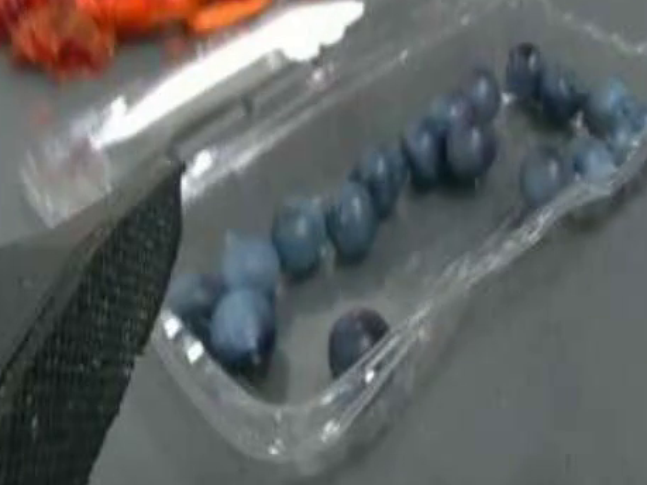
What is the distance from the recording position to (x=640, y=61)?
0.289 meters

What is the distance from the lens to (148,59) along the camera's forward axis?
1.165ft

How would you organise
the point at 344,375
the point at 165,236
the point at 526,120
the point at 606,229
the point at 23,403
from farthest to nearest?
the point at 526,120, the point at 606,229, the point at 344,375, the point at 165,236, the point at 23,403

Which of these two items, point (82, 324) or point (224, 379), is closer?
point (82, 324)

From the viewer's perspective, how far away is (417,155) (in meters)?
0.250

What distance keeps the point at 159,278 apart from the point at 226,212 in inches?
5.72

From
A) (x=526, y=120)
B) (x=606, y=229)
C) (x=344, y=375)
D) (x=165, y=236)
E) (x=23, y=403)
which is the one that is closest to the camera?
(x=23, y=403)

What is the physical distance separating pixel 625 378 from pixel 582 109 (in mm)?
97

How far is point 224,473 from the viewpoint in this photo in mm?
193

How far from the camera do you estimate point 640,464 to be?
0.175 metres

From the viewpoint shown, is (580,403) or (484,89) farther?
(484,89)

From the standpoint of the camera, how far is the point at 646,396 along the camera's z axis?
0.187 m

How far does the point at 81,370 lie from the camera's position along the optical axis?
9.1 cm

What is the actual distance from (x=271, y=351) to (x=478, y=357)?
0.201ft

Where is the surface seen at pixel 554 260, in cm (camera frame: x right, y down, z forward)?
(7.9, 0.5, 22.7)

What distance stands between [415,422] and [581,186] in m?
0.081

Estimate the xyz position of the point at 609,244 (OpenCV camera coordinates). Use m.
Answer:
(0.099, 0.001, 0.228)

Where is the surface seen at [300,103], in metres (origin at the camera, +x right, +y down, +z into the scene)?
(-0.008, -0.041, 0.268)

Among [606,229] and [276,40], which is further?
[276,40]

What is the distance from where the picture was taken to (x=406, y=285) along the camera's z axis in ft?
0.749

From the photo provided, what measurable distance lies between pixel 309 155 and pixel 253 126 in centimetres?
2.3

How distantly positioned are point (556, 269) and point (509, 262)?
1.6cm

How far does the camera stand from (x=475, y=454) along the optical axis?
7.25 inches
